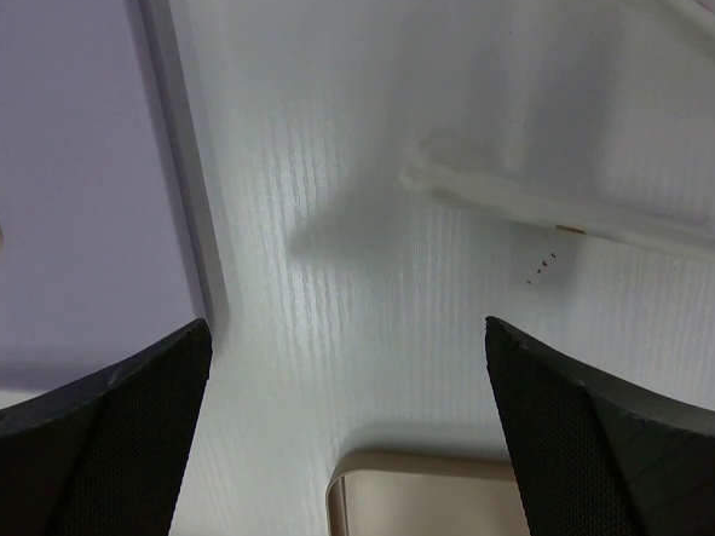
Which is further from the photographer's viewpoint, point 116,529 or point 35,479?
point 116,529

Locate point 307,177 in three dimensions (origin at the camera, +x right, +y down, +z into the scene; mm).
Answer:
(-17, -32, 166)

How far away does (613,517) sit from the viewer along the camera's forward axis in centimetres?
7.8

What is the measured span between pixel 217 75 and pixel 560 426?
146 mm

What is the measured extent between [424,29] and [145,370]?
4.79 inches

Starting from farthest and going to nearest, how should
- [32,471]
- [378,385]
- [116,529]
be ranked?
[378,385], [116,529], [32,471]

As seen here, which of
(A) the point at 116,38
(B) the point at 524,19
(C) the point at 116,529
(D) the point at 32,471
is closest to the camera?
(D) the point at 32,471

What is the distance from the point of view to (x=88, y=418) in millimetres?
80

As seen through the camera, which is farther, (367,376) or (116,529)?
(367,376)

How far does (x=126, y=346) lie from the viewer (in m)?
0.21

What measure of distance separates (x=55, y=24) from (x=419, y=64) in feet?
0.42

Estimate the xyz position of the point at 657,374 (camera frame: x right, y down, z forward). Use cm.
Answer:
(10.6, 3.7, 16.6)

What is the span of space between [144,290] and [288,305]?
63mm

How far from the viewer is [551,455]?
0.10m

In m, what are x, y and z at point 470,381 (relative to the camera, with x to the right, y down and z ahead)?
(0.043, 0.044, 0.183)

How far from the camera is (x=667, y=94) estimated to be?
0.442 ft

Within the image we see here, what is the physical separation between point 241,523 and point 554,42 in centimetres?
25.1

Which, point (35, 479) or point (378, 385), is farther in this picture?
point (378, 385)

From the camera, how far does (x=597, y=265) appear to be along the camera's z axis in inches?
6.17

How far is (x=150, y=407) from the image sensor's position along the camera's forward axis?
104 millimetres

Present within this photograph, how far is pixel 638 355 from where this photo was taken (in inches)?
6.49

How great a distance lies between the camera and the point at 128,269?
0.637 ft

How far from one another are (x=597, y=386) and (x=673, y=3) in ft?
0.35
